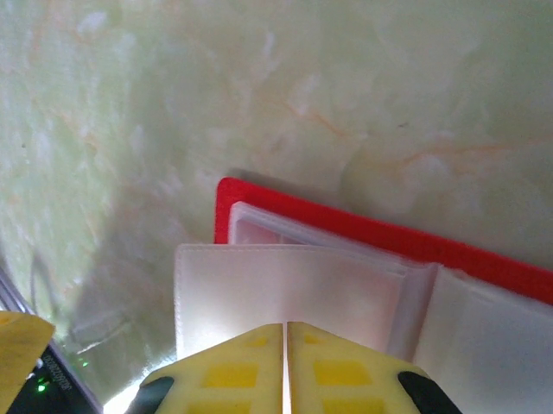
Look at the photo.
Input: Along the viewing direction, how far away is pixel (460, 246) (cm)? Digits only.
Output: 7.7
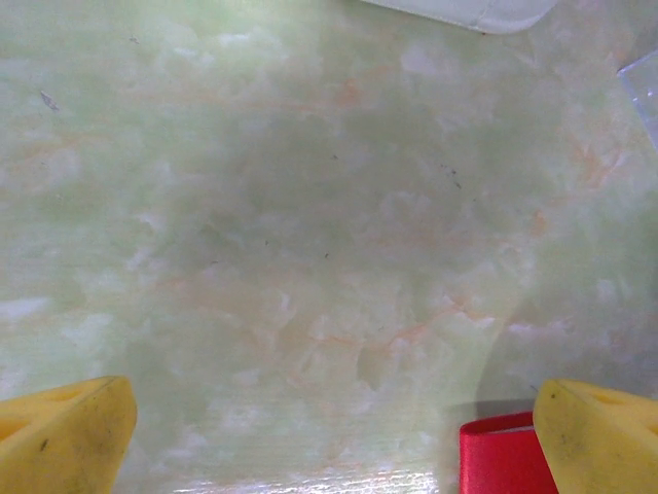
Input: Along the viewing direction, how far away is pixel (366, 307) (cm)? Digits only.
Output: 19.3
